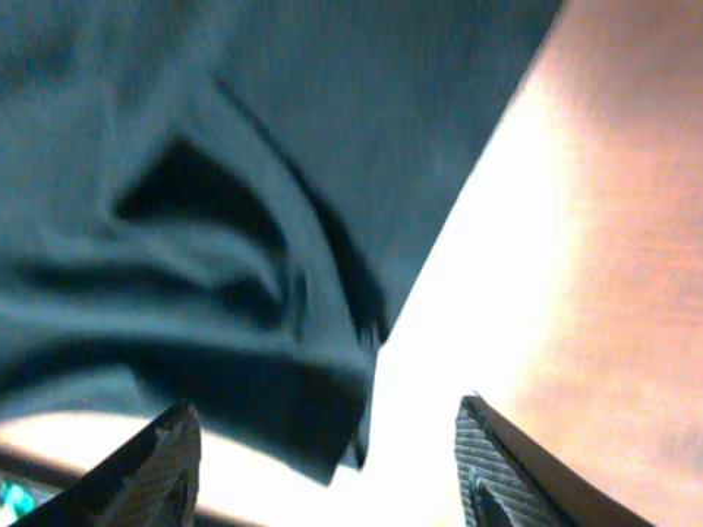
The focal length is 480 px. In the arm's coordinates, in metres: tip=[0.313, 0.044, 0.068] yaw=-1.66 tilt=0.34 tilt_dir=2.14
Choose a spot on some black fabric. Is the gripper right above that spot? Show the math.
Black fabric: at (167, 170)
Where the gripper would land: (390, 225)
Error right in the image ≈ -0.082 m
Error up in the image ≈ 0.009 m
Image right, in the arm's axes = (cos(yaw), sin(yaw)) = (cos(-1.66), sin(-1.66)) = (-0.089, -0.996)
Image up, in the arm's axes = (-sin(yaw), cos(yaw)) = (0.996, -0.089)
Move = error right × image right + error up × image up = -0.082 × (-0.089, -0.996) + 0.009 × (0.996, -0.089) = (0.016, 0.081) m
Target = tip + move = (0.313, 0.044) + (0.016, 0.081) = (0.329, 0.125) m
Length of the move = √(0.016² + 0.081²) = 0.083 m
Lined up (within 0.02 m)? 0.083 ≥ 0.02, so no
